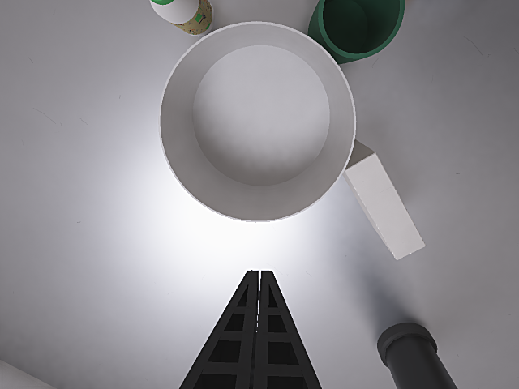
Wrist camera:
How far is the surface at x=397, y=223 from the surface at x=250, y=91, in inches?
9.3 inches.

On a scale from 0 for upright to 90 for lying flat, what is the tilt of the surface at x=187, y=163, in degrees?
1 deg.

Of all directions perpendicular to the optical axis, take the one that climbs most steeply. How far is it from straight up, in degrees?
70 deg.

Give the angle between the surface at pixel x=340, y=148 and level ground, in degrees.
89 deg.

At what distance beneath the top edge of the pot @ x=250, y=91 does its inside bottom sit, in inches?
4.3 inches.

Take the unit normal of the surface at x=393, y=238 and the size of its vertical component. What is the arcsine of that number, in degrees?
90 deg.

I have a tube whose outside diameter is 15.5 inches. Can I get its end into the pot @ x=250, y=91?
No.

